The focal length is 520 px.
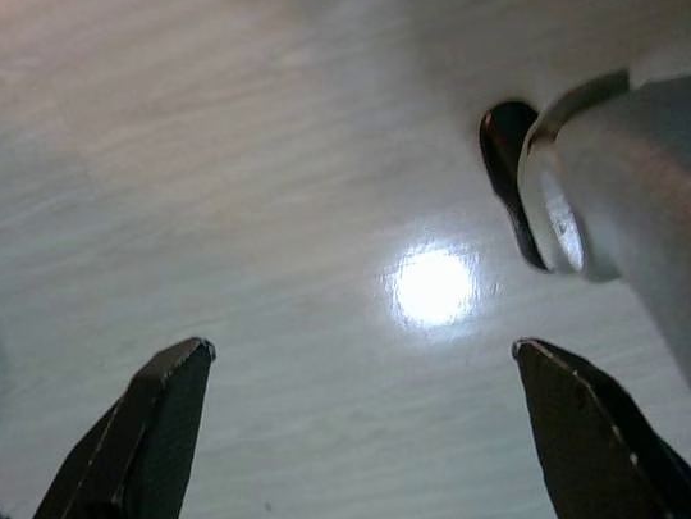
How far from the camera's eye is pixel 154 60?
0.571 m

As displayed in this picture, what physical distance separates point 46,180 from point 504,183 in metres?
0.527

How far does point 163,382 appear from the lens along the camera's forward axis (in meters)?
0.082

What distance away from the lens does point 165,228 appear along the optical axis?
24.46 inches

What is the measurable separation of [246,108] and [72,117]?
205 mm

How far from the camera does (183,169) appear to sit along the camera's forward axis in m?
0.600

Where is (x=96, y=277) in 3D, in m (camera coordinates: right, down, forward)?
(-0.315, 0.023, 0.645)

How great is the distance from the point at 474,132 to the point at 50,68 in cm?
48.1

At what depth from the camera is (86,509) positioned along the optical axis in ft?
0.204

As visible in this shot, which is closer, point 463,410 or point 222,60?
point 222,60

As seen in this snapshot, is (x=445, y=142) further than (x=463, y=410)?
No

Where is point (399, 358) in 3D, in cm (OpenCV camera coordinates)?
(6.9, 12.6, 66.4)

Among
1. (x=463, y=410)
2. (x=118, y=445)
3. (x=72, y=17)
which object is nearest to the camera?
(x=118, y=445)

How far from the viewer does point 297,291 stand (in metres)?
0.640

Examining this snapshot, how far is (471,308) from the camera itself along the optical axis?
0.642 m

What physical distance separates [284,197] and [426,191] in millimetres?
164

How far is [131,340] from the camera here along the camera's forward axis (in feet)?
2.194

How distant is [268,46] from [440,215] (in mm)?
268

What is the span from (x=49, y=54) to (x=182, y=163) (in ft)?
0.617

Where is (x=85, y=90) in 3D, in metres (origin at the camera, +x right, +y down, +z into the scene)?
(-0.296, -0.192, 0.583)

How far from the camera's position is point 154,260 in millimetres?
634

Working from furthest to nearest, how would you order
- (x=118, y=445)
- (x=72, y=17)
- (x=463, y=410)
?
(x=463, y=410) > (x=72, y=17) > (x=118, y=445)
